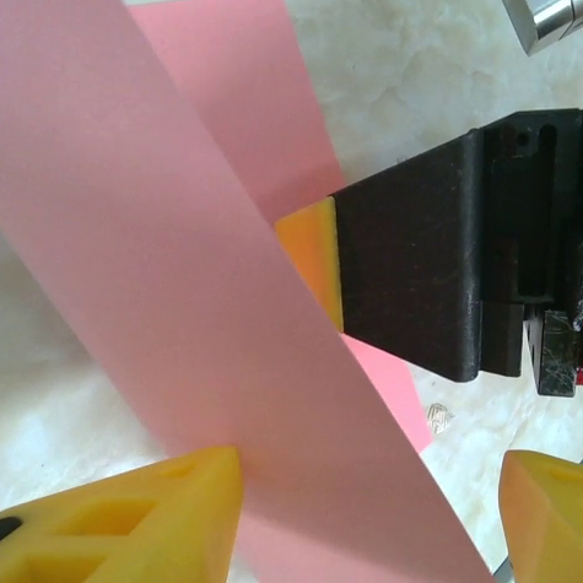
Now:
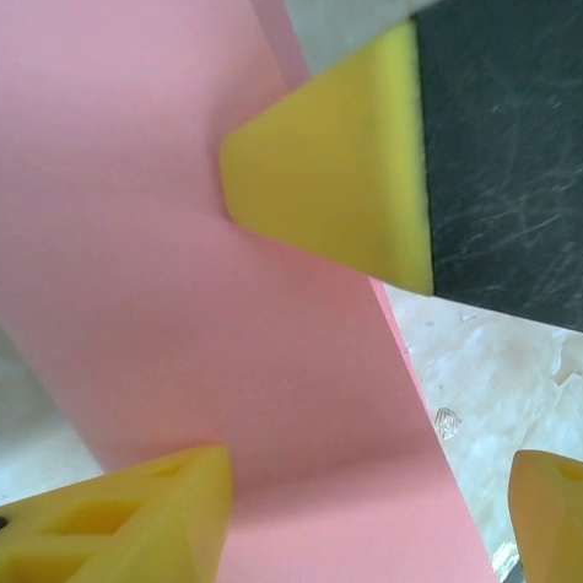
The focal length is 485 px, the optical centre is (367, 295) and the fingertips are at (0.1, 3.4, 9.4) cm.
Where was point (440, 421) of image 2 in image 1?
[432, 416]
